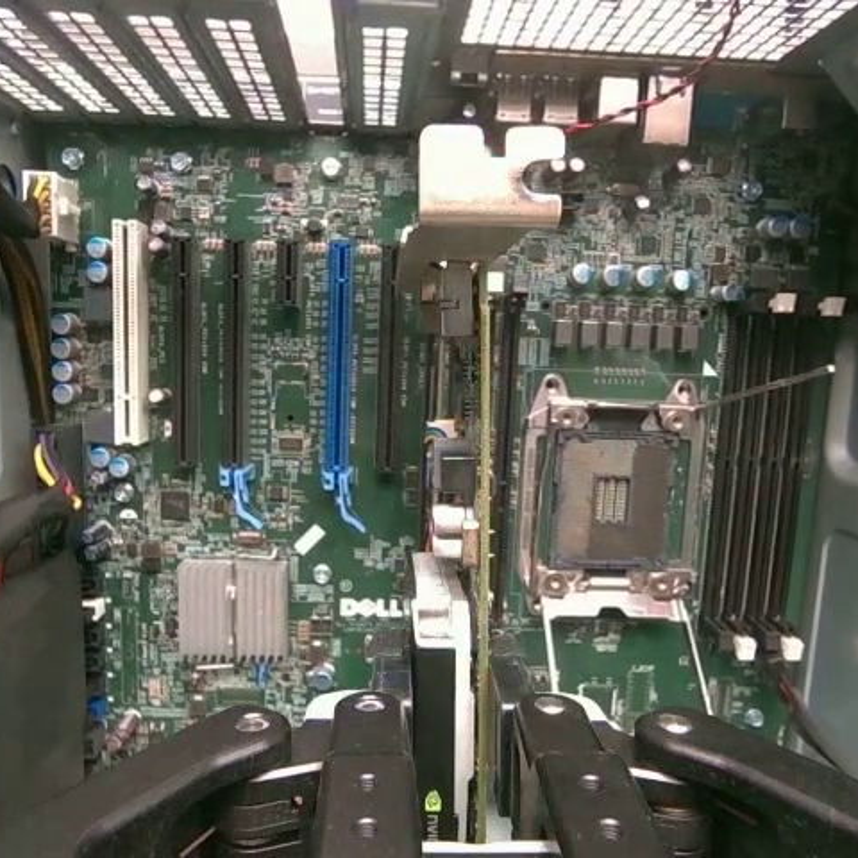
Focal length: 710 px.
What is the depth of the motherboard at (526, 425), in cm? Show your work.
Real size: about 30.5 cm
Edge pixels: (87, 440), (821, 416)
Size in pixels = sqrt((821 - 87)^2 + (440 - 416)^2) = 734 px
Distance from the camera = focal length * real size / size in pixels = 710 * 30.5 / 734 = 29.5 cm
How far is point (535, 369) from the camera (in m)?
0.290
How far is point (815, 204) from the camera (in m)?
0.287
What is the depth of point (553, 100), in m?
0.263
